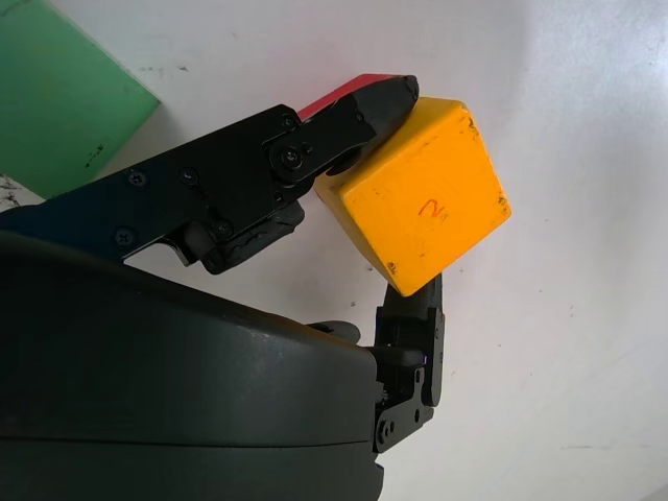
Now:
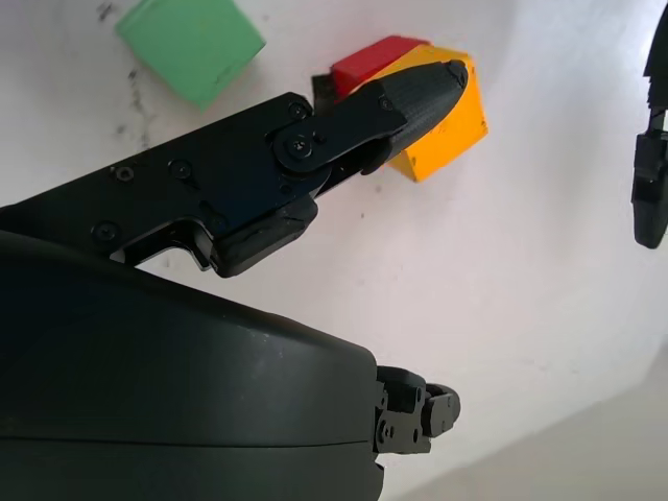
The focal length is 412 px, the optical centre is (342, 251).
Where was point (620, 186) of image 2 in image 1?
out of view
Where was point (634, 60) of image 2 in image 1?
out of view
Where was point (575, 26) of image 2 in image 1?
[600, 42]
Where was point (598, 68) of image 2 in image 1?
[633, 89]
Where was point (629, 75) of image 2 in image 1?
out of view
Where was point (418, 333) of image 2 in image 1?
[441, 431]
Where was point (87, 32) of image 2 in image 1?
out of view
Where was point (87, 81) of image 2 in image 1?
out of view
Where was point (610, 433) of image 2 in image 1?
out of view
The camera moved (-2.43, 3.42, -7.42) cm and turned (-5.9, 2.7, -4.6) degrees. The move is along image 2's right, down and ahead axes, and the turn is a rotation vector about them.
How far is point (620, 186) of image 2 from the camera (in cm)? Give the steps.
In image 1: out of view, so can't triangulate
Estimated depth ≈ 45.4 cm
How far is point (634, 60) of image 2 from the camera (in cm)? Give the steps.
In image 1: out of view, so can't triangulate
Estimated depth ≈ 36.7 cm
